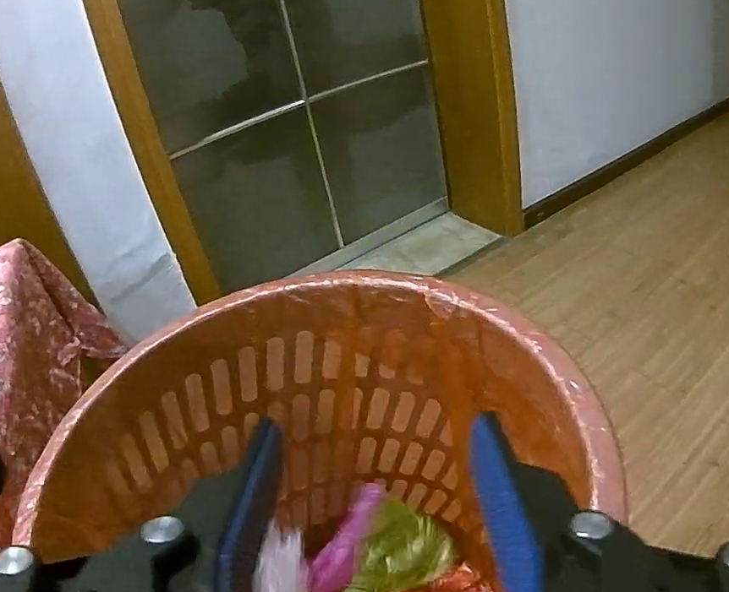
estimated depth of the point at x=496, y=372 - 26.3 cm
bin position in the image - x=465, y=333
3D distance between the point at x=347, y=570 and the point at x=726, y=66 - 303.7 cm
